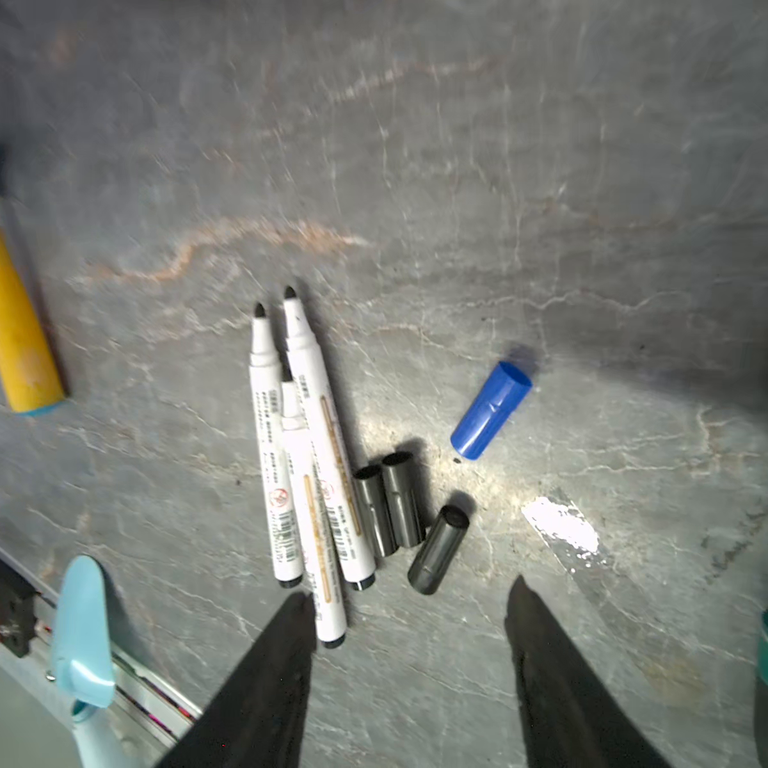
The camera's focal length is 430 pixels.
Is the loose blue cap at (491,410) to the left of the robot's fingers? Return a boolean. False
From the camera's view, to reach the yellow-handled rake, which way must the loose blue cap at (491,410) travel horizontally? Left.
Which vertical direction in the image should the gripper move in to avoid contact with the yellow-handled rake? Down.
